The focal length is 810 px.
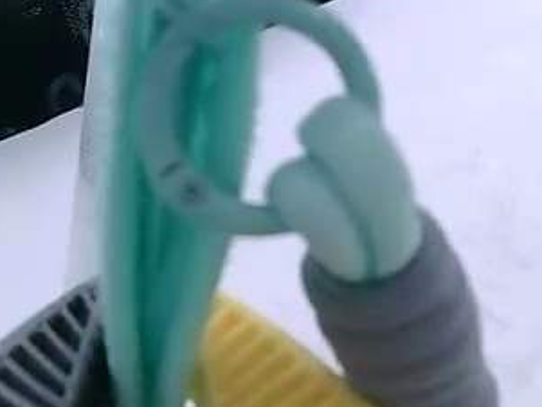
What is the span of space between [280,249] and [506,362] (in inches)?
4.32

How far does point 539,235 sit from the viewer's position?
1.089 ft

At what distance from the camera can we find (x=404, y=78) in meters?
0.453

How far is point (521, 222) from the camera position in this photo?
0.340 metres

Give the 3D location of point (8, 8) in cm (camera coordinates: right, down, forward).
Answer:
(-18.3, -13.6, 54.8)

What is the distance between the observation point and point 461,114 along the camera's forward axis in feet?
1.349

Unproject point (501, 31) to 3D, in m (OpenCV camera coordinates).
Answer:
(0.129, -0.097, 0.470)

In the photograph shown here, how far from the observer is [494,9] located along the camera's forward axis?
0.495 m

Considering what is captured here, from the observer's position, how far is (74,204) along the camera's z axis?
0.422 m

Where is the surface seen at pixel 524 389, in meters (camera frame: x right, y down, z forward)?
(0.081, 0.060, 0.275)

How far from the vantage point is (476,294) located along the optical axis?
313mm

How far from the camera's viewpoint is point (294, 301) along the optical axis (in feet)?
1.081

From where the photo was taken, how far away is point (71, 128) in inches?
19.36
